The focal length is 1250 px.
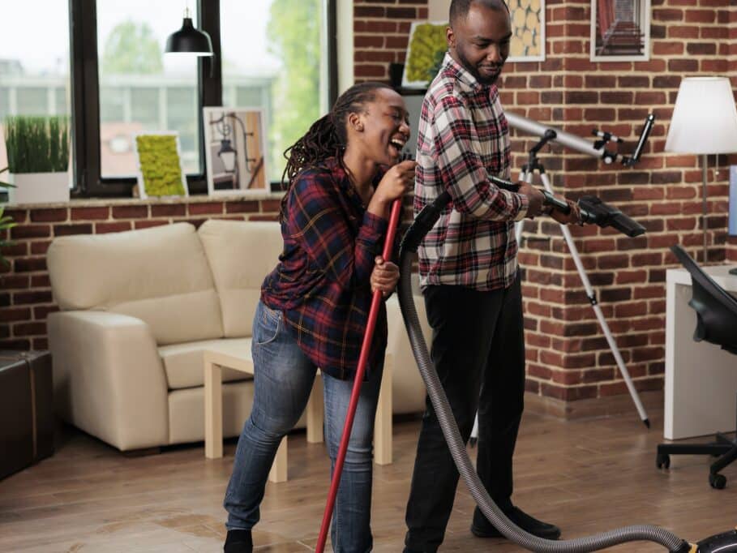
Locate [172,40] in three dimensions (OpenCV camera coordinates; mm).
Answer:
(-907, -1093, 5767)

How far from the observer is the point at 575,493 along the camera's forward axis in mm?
4453

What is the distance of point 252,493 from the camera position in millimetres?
3508

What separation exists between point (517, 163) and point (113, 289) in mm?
1912

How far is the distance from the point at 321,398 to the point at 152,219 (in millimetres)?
1458

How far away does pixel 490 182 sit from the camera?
3280 millimetres

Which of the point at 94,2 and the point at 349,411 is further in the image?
the point at 94,2

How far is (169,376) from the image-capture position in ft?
16.8

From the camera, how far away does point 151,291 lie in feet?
18.1

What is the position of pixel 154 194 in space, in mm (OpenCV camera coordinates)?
(-1035, -398, 6029)

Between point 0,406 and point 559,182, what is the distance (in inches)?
100

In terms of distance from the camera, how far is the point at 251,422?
3445 millimetres

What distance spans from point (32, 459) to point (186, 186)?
1.83 m

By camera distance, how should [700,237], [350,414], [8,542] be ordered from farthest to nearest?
[700,237] → [8,542] → [350,414]

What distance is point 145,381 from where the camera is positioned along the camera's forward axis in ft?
16.5

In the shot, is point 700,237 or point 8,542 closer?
point 8,542

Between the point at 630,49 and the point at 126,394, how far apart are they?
2683 millimetres

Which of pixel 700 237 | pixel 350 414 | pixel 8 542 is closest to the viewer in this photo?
pixel 350 414

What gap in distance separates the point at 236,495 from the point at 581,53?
2.86 m

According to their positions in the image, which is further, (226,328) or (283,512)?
(226,328)

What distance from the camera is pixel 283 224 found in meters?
3.20

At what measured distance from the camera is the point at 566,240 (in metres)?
5.50

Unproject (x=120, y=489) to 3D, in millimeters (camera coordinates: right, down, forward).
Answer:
(-911, 781, 4579)
